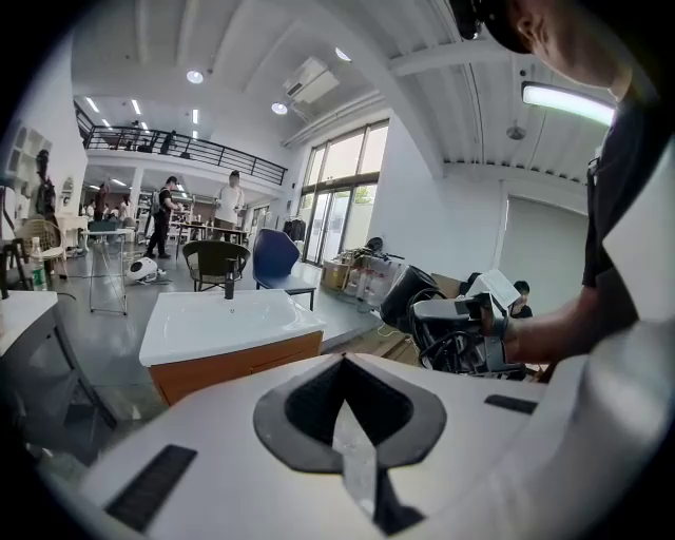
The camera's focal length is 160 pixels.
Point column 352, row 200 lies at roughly 3.9m from the camera.
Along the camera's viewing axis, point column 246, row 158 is 4.6m out.
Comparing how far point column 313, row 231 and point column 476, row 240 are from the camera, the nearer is point column 476, row 240.
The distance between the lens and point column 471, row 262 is 2.0m.
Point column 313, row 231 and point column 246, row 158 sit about 3.9m from each other.
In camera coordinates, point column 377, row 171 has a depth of 3.4m.
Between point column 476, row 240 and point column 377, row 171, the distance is 2.7m.
